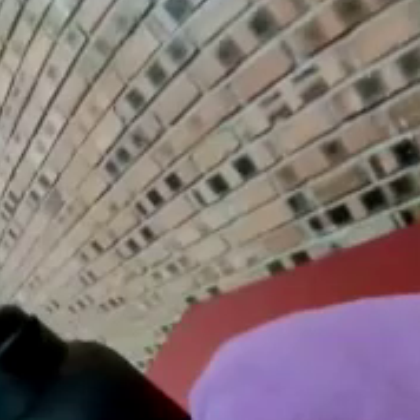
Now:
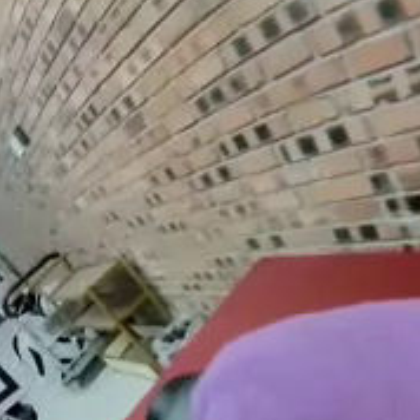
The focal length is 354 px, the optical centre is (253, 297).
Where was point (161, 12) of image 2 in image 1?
[56, 83]
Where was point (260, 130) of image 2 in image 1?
[171, 180]
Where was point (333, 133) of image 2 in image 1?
[239, 165]
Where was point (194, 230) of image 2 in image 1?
[133, 301]
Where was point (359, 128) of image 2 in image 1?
[263, 153]
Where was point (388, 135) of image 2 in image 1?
[292, 152]
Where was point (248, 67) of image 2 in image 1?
[145, 118]
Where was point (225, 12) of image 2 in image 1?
[113, 69]
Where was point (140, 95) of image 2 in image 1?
[53, 171]
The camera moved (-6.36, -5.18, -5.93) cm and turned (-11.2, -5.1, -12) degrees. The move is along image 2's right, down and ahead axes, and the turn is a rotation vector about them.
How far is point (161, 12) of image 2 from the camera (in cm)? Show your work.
Same point in image 1: (56, 83)
Lens distortion: too large to triangulate
Depth ≈ 65.7 cm
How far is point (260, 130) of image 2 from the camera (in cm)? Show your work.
Same point in image 1: (171, 180)
Lens distortion: too large to triangulate
Depth ≈ 77.3 cm
